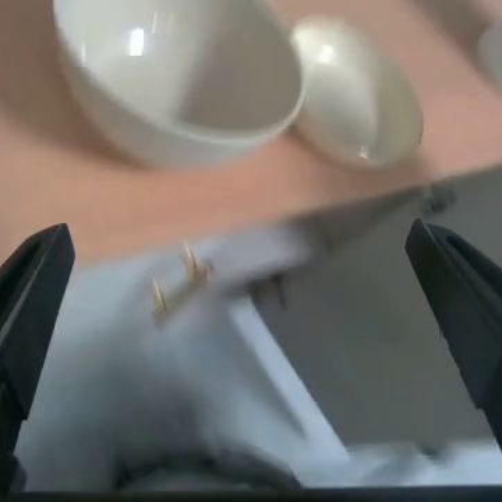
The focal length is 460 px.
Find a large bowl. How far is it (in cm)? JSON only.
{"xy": [184, 64], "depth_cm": 30.8}
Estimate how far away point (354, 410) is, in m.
0.904
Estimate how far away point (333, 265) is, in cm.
81.0
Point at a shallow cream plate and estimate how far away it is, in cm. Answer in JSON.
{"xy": [360, 120], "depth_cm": 38.8}
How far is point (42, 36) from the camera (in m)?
0.282
